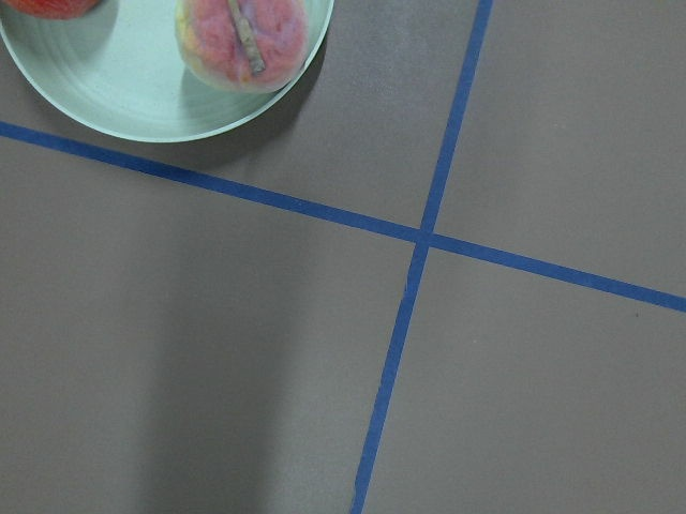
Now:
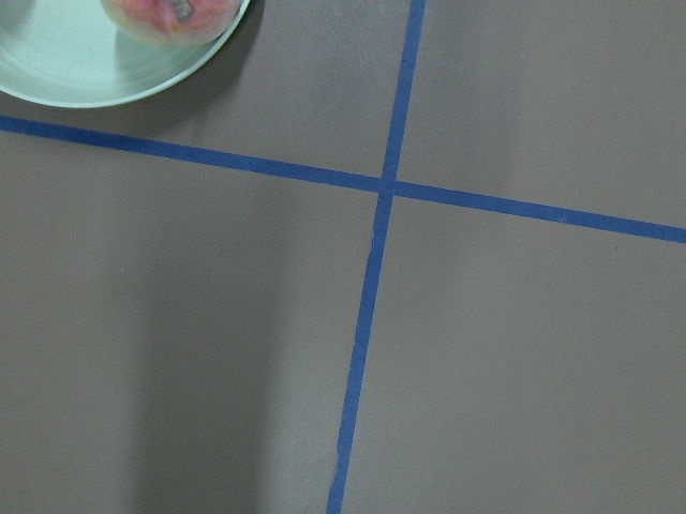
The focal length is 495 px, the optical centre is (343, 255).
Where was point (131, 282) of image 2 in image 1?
[173, 307]
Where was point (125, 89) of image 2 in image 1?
[187, 125]
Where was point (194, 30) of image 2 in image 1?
[263, 82]
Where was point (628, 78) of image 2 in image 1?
[660, 156]
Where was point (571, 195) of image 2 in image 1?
[598, 261]
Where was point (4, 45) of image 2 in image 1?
[77, 73]
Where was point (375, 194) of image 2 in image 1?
[412, 244]
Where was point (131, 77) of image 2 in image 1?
[193, 115]
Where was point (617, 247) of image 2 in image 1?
[638, 315]
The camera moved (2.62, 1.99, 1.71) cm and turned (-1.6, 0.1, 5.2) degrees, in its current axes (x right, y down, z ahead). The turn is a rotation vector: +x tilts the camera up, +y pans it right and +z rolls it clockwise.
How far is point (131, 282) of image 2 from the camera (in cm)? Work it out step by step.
In image 1: (173, 307)
Lens distortion: small
Without the rotation = (173, 307) rotated by (1.6, -0.1, -5.2) degrees = (177, 308)
Parallax in x = 177 - 131 = 46 px
Pixels from centre = 177 - 343 = -166 px
Depth = (focal length * move right - pixels from centre * move ahead) / parallax = (495 * 2.62 - (-166) * 1.71) / 46 = (1296.9 - (-283.86)) / 46 = 1580.76 / 46 = 34.4 cm
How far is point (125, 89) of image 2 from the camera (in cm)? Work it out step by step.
In image 1: (187, 125)
Lens distortion: small
Without the rotation = (187, 125) rotated by (1.6, -0.1, -5.2) degrees = (173, 125)
Parallax in x = 173 - 125 = 48 px
Pixels from centre = 173 - 343 = -170 px
Depth = (focal length * move right - pixels from centre * move ahead) / parallax = (495 * 2.62 - (-170) * 1.71) / 48 = (1296.9 - (-290.7)) / 48 = 1587.6 / 48 = 33.1 cm
